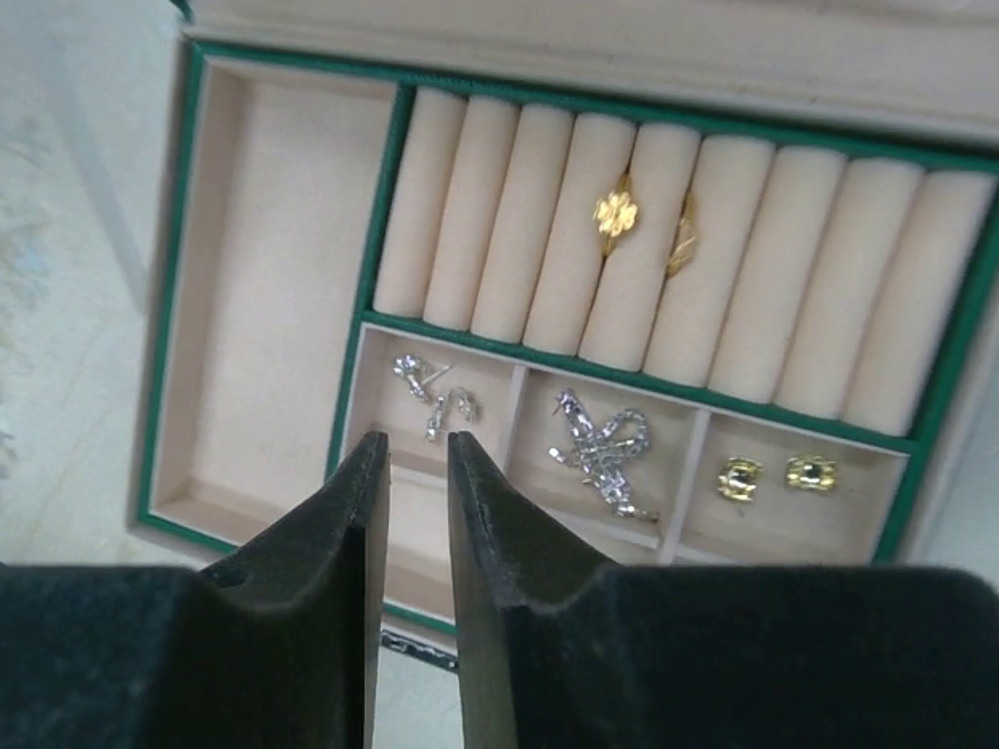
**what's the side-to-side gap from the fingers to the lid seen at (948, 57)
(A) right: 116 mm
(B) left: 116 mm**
A

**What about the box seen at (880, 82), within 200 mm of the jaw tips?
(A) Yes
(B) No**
A

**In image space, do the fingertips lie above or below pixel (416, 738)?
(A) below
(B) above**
B

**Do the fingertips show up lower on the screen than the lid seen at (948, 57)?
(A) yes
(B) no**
A

